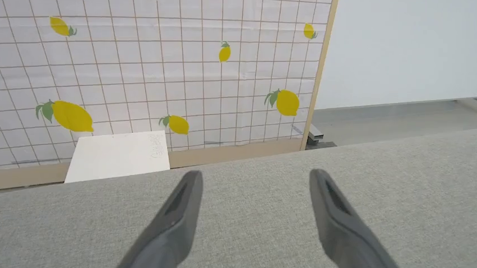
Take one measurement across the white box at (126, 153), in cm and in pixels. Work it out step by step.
Physical size: about 20.7 cm
Endpoints: (71, 160), (167, 149)
Size in pixels = sqrt((167 - 71)^2 + (160 - 149)^2) = 97 px
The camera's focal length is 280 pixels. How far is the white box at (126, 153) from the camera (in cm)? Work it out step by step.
Distance from the camera = focal length * physical size / size in pixels = 280 * 20.7 / 97 = 59.8 cm
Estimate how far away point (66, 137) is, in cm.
65.3
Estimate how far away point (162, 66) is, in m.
0.63
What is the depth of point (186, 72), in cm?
65.0
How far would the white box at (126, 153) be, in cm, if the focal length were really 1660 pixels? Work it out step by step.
Distance from the camera = focal length * physical size / size in pixels = 1660 * 20.7 / 97 = 354.2 cm
